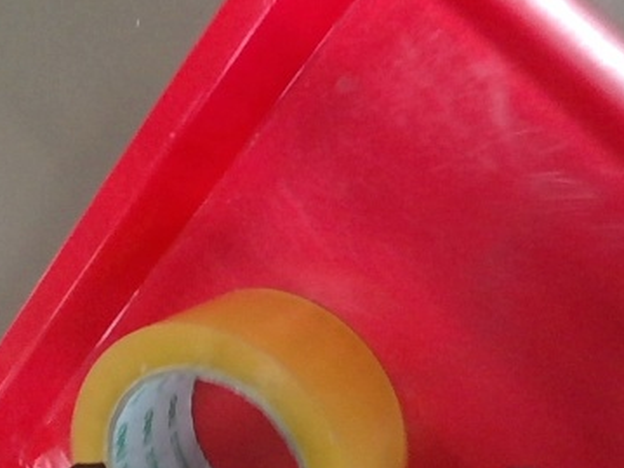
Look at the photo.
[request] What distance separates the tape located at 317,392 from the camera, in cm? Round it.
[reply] It's about 21 centimeters away.
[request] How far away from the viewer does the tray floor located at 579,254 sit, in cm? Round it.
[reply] Depth: 21 centimeters.
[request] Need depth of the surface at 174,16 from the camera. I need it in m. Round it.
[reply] 0.26 meters from the camera.
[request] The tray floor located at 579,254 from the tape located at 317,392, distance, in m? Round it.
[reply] Around 0.09 meters.
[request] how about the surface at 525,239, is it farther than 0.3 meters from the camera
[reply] no
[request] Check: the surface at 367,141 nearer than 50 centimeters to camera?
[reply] yes
